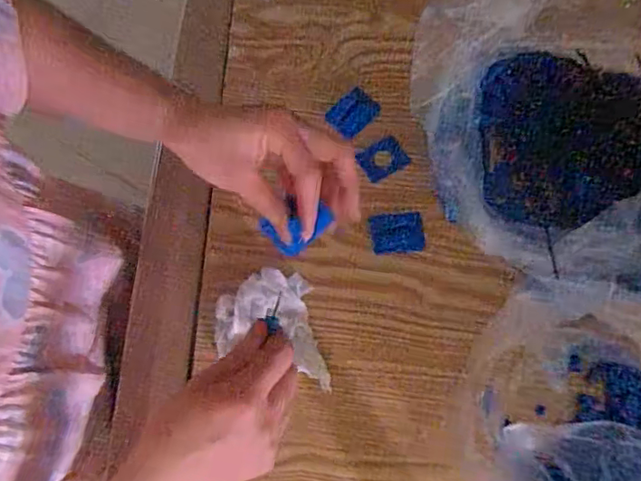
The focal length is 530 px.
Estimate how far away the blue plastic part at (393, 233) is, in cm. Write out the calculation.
Opposite edges: (369, 233), (425, 233)
Physical size ~ 4.9 cm
Size in the image = 425 - 369 = 56 px
Depth = focal length * physical size / size in the image = 530 * 4.9 / 56 = 46.4 cm
